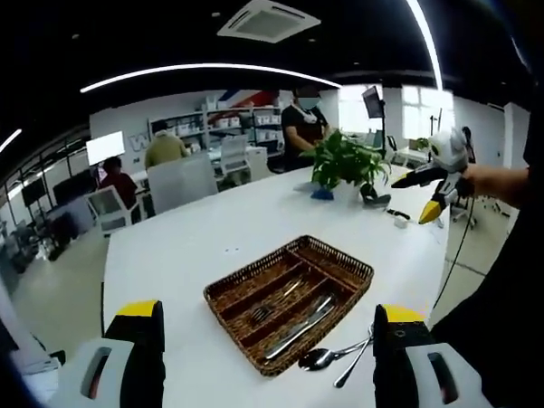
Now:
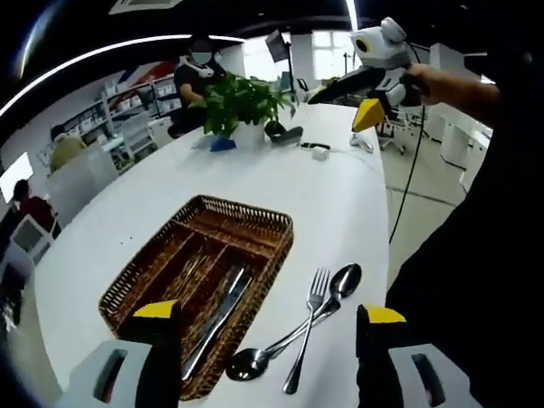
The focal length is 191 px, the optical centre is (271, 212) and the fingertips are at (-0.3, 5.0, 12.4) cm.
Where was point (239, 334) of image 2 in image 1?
[318, 338]
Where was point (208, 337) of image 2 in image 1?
[296, 335]
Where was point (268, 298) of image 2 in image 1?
[343, 320]
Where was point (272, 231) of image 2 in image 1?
[356, 276]
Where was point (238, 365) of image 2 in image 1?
[309, 358]
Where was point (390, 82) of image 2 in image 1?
[449, 187]
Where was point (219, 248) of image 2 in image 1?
[320, 278]
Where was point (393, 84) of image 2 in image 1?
[450, 189]
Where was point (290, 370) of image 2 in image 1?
[343, 370]
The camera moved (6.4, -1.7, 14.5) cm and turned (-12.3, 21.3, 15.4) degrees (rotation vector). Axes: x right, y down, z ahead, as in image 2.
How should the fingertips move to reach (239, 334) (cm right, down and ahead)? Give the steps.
Same point in image 1: (318, 338)
Lens distortion: large, but it has little effect on this depth
Corrected for the turn = (318, 338) rotated by (12.3, -21.3, -15.4) degrees = (268, 277)
Parallax in y = 277 − 334 = -57 px
Pixels from centre = 277 − 212 = 65 px
Depth = (focal length × move down − pixels from centre × move ahead) ÷ parallax = (191 × (-1.7) − 65 × 14.5) ÷ (-57) = (-324.7 − 942.5) ÷ (-57) = -1267.2 ÷ (-57) = 22.2 cm
Right of the camera ≈ -4.4 cm
Down from the camera ≈ 16.8 cm
From the fingertips = (right, down, depth) − fingertips = (-4.4, 16.8, 22.2) − (-0.3, 5.0, 12.4) = (-4.1, 11.8, 9.8) cm
Is that point where the fingertips would close? no
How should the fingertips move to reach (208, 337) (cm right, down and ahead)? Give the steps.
Same point in image 1: (296, 335)
Lens distortion: too large to triangulate
Depth by eye ≈ 22.0 cm
Right of the camera ≈ -9.0 cm
Down from the camera ≈ 18.0 cm
From the fingertips = (right, down, depth) − fingertips = (-9.0, 18.0, 22.0) − (-0.3, 5.0, 12.4) = (-8.7, 13.0, 9.6) cm
Is that point where the fingertips would close? no
